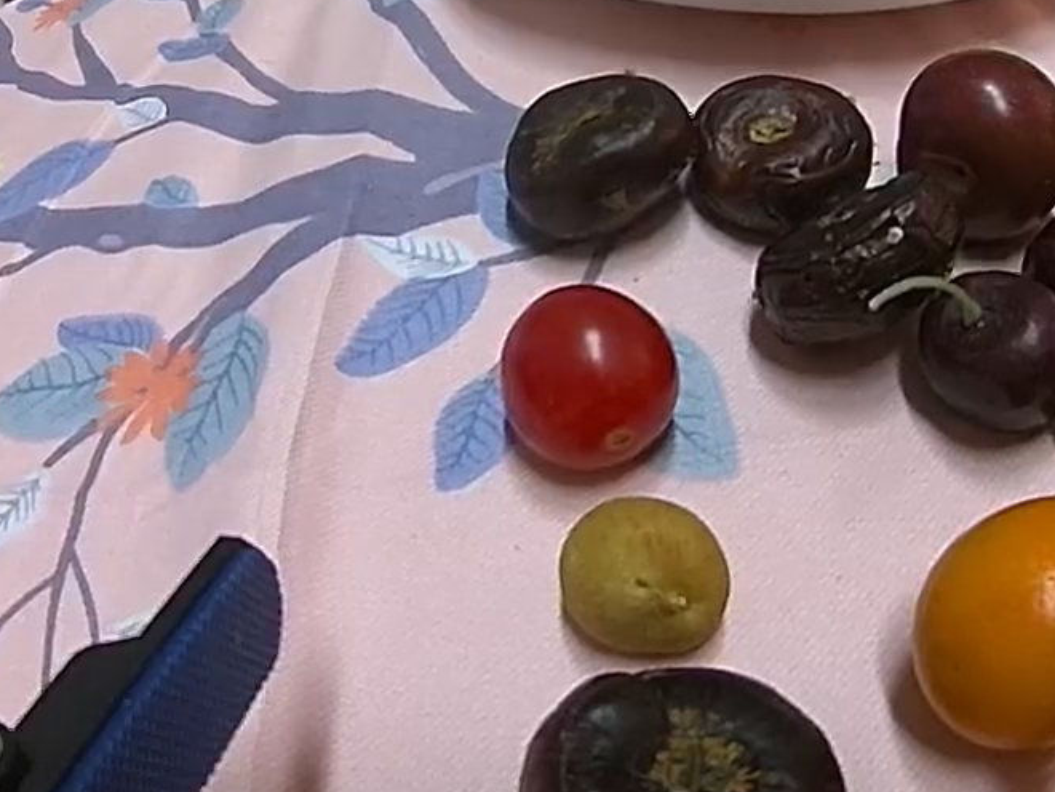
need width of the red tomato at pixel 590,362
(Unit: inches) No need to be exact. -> It measures about 1 inch.
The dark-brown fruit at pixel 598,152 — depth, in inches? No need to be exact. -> Depth: 8 inches.
